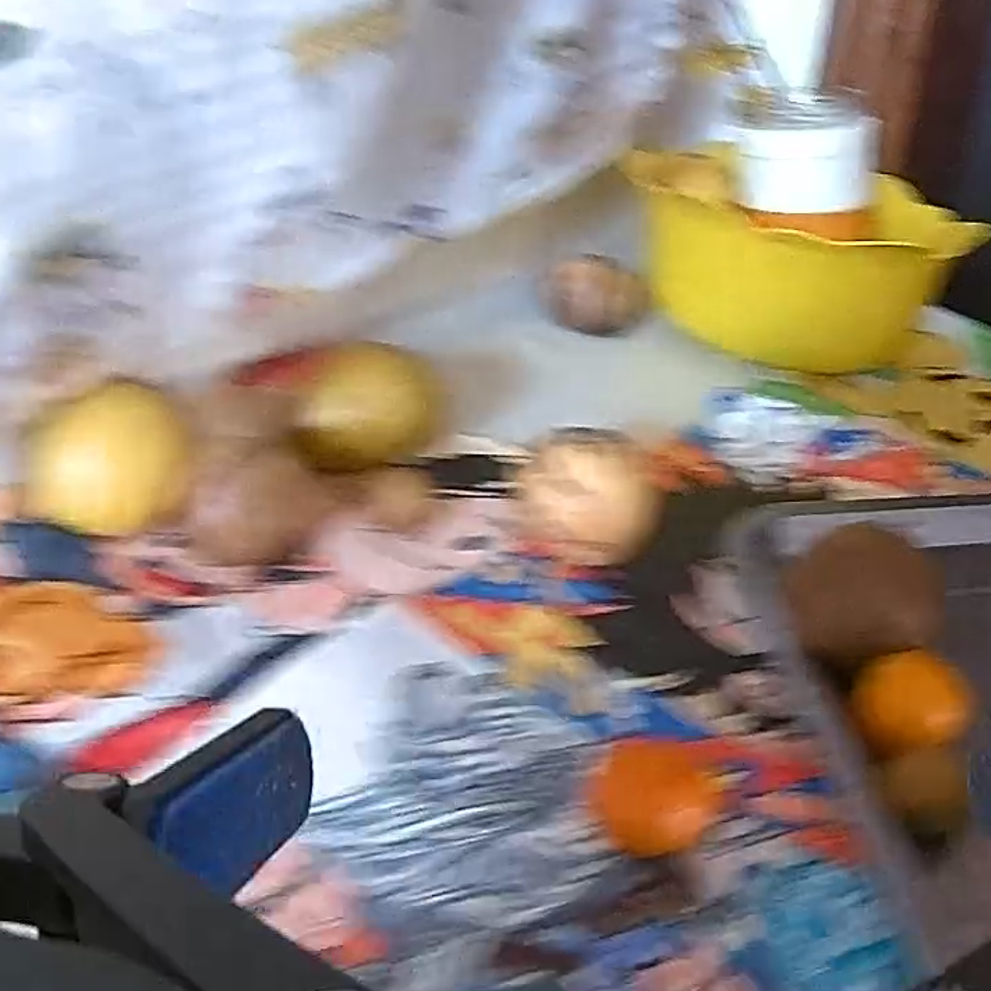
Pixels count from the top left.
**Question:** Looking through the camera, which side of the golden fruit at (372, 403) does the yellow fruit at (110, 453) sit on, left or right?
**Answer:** left

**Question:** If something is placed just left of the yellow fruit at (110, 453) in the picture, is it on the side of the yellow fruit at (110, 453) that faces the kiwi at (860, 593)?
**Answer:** no

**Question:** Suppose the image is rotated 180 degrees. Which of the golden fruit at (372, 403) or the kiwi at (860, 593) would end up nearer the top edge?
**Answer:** the kiwi

